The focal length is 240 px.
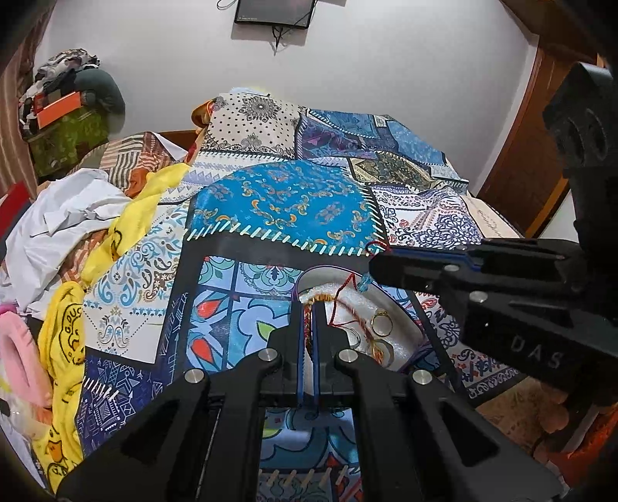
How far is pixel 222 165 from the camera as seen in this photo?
1.508 feet

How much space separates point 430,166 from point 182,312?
74.8 centimetres

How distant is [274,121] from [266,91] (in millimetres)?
915

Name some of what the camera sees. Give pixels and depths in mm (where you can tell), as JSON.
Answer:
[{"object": "patchwork bedspread", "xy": [292, 205], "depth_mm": 279}, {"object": "round white jewelry tray", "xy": [394, 308], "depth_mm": 163}, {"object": "wooden door", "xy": [532, 161]}, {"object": "red-and-gold thread bracelet", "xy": [350, 305]}]

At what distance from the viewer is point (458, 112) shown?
134.1cm

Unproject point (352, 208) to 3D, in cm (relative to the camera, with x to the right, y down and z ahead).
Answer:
(5.3, -5.0, 28.9)

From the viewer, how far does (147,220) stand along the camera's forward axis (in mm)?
292

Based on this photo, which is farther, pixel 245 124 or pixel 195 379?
pixel 245 124

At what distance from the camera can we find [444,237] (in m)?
0.248

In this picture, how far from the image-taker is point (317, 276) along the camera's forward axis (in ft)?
0.580

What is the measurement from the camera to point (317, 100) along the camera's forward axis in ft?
4.123

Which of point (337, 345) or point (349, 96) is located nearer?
point (337, 345)

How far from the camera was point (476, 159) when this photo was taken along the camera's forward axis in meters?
1.680

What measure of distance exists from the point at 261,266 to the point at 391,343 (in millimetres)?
123

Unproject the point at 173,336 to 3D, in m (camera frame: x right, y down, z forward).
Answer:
(-0.102, 0.066, 0.148)

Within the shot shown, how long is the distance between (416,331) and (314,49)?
1470mm

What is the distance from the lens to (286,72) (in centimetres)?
109.3

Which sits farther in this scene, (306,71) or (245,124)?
(306,71)
